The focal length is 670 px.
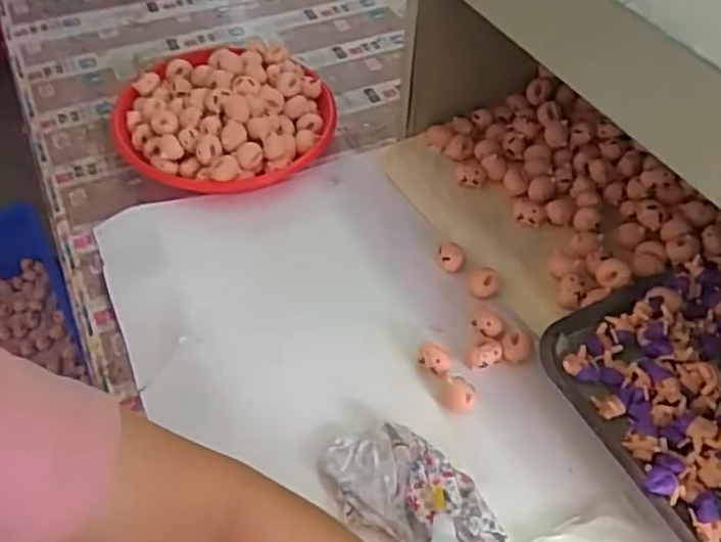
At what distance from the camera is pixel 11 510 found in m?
0.285

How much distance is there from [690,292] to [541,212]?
6.04 inches

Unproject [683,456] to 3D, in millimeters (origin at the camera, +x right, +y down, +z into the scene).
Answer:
(239, 137, 498)

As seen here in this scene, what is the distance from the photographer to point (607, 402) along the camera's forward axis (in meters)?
0.524

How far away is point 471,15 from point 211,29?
0.452 m

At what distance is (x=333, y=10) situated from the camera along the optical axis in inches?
36.89

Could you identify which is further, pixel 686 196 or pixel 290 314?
pixel 686 196

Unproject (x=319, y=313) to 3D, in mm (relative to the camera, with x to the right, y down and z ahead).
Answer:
(-37, 38, 597)

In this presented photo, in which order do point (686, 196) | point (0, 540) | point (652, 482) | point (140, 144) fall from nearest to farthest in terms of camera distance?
point (0, 540) < point (652, 482) < point (686, 196) < point (140, 144)

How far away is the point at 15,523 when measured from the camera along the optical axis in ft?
0.933

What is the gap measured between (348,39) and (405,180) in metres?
0.302

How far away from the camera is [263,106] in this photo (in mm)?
739

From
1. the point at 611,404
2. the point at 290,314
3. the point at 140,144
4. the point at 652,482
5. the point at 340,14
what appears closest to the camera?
the point at 652,482

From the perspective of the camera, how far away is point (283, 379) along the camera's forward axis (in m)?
0.565

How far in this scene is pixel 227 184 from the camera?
0.677 metres

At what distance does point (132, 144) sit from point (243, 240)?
0.194 metres

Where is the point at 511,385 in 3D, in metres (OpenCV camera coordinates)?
(0.126, 0.095, 0.564)

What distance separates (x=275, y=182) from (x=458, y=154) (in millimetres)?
199

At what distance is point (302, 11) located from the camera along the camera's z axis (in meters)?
0.936

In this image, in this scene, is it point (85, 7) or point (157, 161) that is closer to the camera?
point (157, 161)

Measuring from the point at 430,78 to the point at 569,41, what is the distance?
283 mm

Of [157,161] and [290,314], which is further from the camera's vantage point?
[157,161]

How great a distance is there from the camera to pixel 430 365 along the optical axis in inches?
22.07
